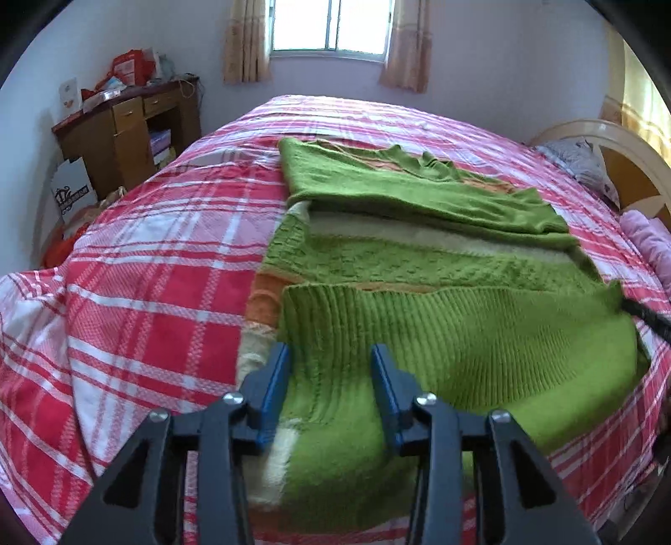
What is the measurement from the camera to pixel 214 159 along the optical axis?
11.38 inches

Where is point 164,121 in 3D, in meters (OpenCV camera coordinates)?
(-1.269, -1.275, 1.388)

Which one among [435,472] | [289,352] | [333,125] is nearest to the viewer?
[435,472]

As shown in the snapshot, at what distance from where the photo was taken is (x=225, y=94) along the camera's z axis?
159.4 centimetres

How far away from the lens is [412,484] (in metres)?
0.08

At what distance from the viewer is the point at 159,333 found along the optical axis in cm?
12.8

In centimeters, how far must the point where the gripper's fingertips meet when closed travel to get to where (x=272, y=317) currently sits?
3.5

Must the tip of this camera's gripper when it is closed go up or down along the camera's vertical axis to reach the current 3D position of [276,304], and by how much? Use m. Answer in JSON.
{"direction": "up", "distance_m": 0.024}

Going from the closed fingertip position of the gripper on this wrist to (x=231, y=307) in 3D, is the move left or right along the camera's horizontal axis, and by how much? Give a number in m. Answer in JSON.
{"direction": "left", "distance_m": 0.057}

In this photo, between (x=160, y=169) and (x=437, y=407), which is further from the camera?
(x=160, y=169)

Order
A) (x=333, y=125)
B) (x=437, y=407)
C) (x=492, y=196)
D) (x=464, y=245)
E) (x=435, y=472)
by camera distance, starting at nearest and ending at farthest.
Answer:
(x=435, y=472), (x=437, y=407), (x=464, y=245), (x=492, y=196), (x=333, y=125)

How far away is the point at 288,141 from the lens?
0.913 ft

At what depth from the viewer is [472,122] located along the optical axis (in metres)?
1.71

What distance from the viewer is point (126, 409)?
9.7cm

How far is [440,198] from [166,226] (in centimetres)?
27.5

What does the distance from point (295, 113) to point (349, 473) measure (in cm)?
77.2

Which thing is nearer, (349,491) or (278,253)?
(349,491)

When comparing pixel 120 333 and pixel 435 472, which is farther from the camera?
pixel 120 333

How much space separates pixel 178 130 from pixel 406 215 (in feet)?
6.94

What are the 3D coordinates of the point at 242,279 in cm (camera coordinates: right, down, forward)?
(-5.5, -0.4, 15.9)

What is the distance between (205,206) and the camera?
21.2 centimetres

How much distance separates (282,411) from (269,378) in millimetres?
26

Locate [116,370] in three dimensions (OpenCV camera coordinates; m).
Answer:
(-0.126, 0.051, 0.108)

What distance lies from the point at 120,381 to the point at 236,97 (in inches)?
91.78

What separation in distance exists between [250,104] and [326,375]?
232.4cm

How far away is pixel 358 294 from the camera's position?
138 millimetres

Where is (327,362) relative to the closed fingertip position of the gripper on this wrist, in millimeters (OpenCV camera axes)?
(0, 2, -10)
